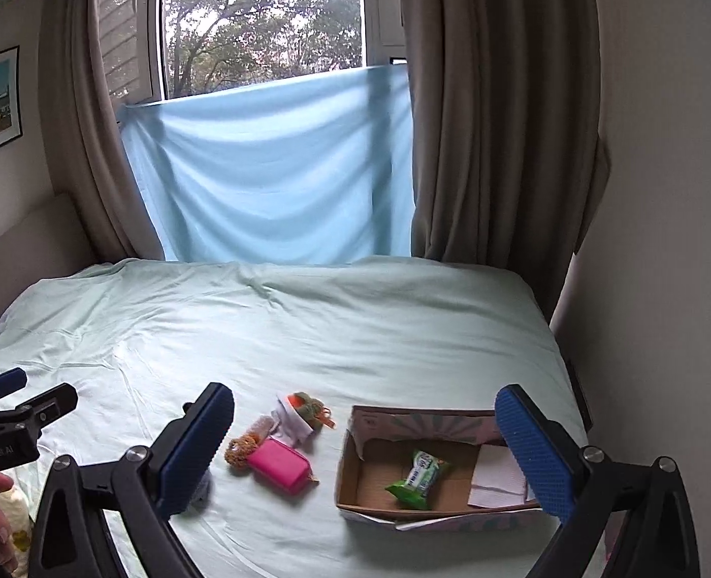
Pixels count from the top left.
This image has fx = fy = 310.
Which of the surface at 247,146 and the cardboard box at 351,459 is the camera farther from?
The surface at 247,146
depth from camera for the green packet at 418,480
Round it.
40 cm
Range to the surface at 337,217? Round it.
115 cm
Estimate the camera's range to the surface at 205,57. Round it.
84 cm
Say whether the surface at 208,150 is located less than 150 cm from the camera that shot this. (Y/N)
Y
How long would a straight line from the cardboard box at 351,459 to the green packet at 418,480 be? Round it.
11 cm
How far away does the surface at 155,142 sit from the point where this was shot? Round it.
102 cm
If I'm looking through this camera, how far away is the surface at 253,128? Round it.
98 cm
